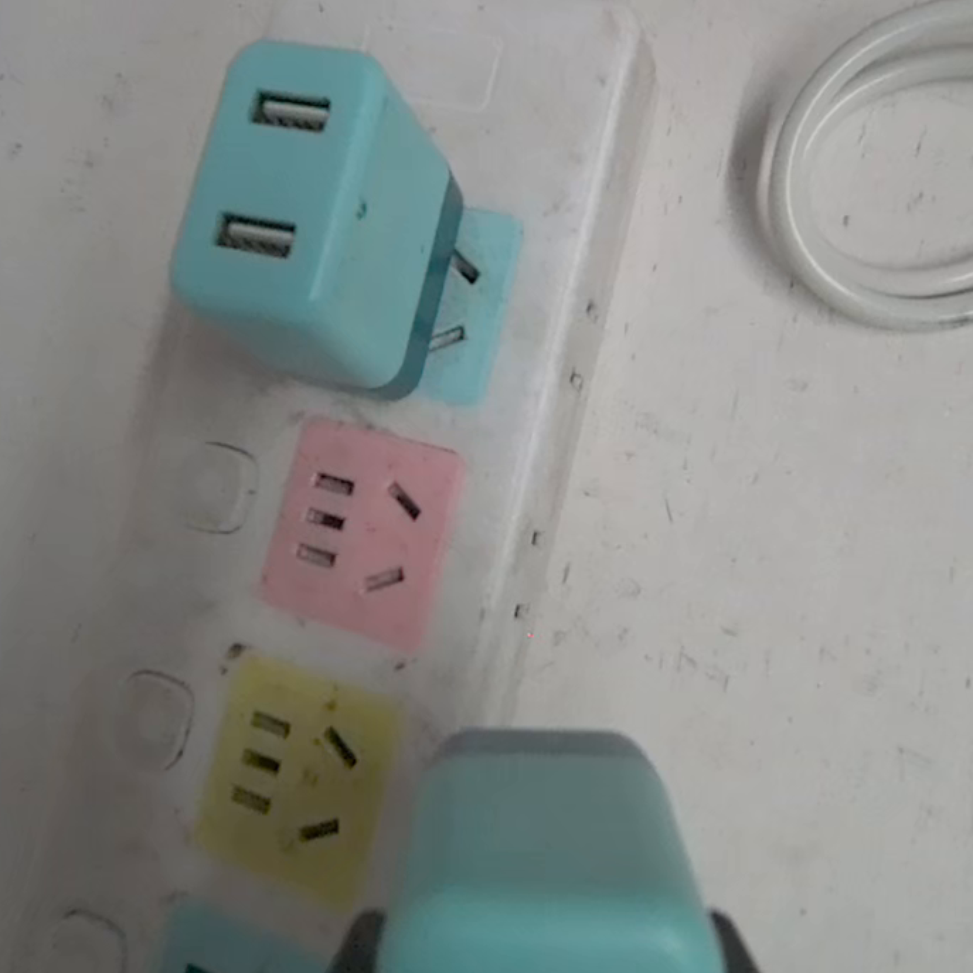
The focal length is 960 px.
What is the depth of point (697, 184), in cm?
20.0
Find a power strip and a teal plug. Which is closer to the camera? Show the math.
Power strip: pixel (305, 633), depth ≈ 17.4 cm
Teal plug: pixel (550, 965), depth ≈ 6.8 cm
Compare the depths: 6.8 < 17.4
Answer: teal plug
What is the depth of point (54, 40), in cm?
25.0
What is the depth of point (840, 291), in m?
0.183
